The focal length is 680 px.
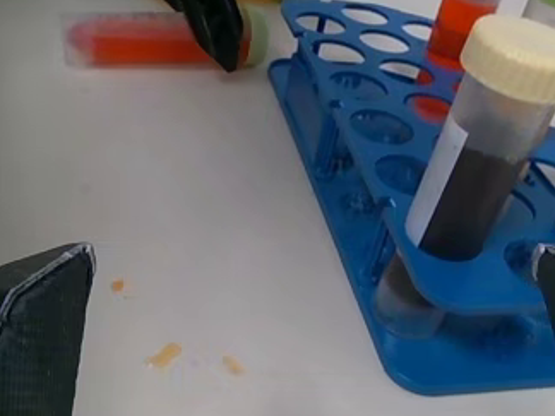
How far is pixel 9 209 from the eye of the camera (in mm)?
273

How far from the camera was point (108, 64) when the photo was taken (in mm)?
376

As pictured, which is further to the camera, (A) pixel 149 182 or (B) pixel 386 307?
(A) pixel 149 182

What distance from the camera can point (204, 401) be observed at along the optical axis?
0.708 feet

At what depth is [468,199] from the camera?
0.697 feet

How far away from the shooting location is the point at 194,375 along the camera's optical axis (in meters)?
0.223

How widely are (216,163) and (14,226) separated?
9.8cm

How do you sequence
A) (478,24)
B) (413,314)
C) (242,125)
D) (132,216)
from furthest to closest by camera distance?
(242,125), (132,216), (413,314), (478,24)

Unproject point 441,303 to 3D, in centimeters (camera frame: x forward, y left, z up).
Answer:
(21.1, -5.1, -3.0)

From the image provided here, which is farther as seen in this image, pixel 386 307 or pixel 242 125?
pixel 242 125

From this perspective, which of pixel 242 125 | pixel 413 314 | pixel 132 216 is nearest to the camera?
pixel 413 314

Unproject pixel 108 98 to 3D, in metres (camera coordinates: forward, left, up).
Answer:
(0.352, 0.087, 0.057)

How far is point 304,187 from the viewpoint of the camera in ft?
1.047

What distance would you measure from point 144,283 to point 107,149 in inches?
3.50

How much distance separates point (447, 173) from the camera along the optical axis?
0.694 ft

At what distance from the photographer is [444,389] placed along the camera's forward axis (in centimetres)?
23.2

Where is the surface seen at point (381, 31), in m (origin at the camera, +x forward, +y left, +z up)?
(0.373, -0.056, 0.095)

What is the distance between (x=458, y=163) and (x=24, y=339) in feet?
0.528

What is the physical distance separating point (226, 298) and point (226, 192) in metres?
0.066

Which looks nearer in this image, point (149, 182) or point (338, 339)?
point (338, 339)

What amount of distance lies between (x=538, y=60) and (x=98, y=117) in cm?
21.8

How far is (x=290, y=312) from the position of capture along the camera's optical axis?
0.253 metres

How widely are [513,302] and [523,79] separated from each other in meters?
0.071
